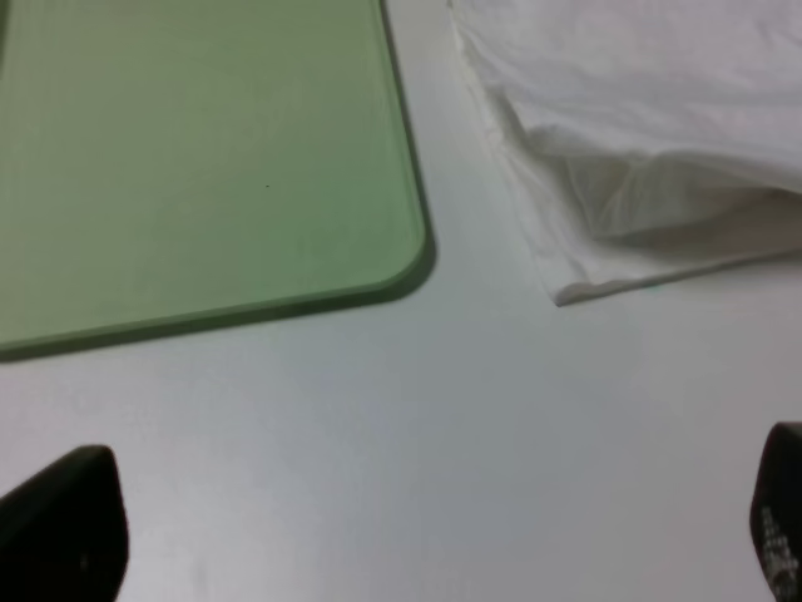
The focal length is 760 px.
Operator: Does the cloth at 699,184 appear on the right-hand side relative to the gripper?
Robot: yes
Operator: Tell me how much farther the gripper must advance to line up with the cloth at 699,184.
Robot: The gripper's remaining advance to be level with the cloth at 699,184 is 24.8 cm.
